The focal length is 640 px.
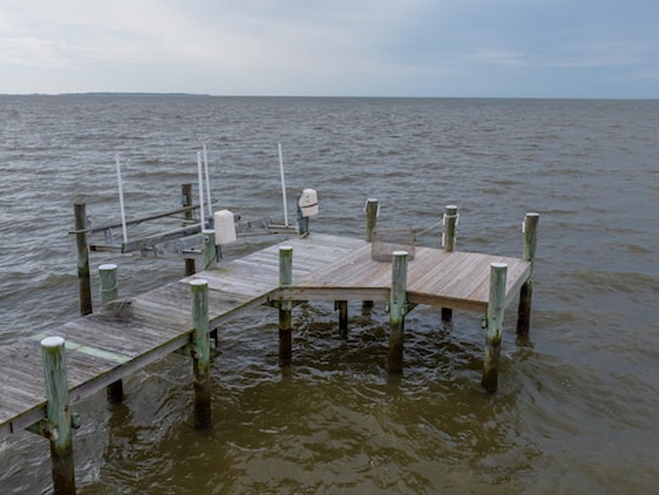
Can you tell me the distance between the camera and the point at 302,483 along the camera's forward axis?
856cm

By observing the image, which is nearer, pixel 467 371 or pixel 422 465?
pixel 422 465

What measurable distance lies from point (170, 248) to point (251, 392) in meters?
3.35

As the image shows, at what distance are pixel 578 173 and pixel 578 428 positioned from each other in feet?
91.6

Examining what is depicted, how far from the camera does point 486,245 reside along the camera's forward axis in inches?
826

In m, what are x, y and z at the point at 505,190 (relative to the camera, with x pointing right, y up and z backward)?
(8.48, 2.74, -30.89)

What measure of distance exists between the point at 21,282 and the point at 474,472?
1284 cm

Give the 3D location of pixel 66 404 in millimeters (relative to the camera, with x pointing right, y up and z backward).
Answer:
(-2978, -1780, -7164)

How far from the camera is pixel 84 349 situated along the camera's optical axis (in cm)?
845

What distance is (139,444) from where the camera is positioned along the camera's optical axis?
936 cm

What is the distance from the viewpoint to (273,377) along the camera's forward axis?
11.4 m

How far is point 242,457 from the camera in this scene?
9014mm

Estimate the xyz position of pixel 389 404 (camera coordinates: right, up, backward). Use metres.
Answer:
(0.97, -2.57, -10.45)

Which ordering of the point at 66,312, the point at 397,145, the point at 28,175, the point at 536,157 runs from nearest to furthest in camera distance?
the point at 66,312 → the point at 28,175 → the point at 536,157 → the point at 397,145

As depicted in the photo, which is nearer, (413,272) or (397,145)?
(413,272)

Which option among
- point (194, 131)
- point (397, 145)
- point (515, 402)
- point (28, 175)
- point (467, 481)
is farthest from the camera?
point (194, 131)

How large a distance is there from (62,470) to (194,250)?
5709 millimetres

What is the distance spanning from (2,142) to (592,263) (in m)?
48.1

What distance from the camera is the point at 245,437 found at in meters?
9.48

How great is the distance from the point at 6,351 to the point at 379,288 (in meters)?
5.80

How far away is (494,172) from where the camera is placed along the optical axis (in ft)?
121

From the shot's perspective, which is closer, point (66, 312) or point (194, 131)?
point (66, 312)

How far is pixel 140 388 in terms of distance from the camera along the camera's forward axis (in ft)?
36.0
